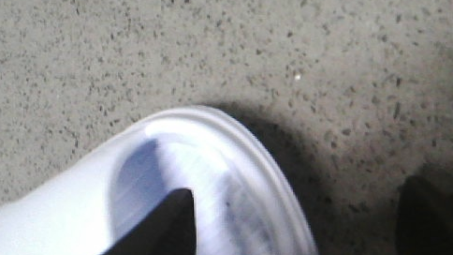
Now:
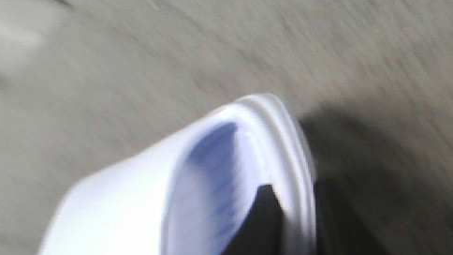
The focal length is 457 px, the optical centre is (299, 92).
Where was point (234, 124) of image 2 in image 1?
moved
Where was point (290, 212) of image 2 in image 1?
moved
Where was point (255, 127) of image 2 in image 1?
moved
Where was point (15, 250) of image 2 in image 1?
out of view
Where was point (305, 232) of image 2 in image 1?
moved
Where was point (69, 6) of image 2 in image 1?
out of view
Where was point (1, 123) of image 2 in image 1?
out of view
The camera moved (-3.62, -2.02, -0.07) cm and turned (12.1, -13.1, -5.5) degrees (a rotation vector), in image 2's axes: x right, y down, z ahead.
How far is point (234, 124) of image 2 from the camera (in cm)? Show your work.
In image 1: it moved, so can't triangulate
Depth by eye ≈ 15.6 cm
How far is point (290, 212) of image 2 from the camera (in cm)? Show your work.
In image 1: it moved, so can't triangulate
Depth by eye ≈ 9.7 cm
